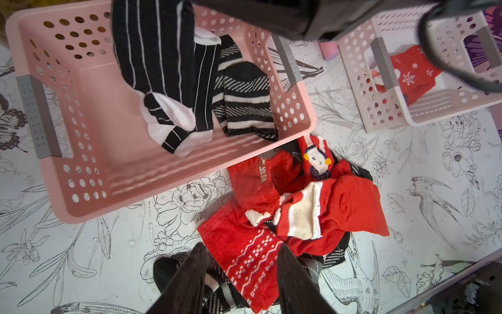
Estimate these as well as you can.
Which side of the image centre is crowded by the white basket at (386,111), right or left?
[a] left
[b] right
[b]
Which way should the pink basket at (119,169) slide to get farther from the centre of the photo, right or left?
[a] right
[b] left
[b]
